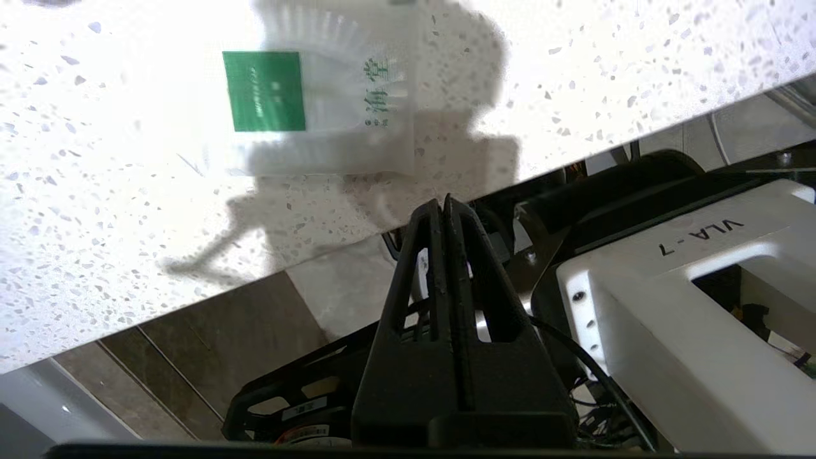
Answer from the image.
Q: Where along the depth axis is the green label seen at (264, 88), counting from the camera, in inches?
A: roughly 6.2 in
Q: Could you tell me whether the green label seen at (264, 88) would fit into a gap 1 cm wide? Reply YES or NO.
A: NO
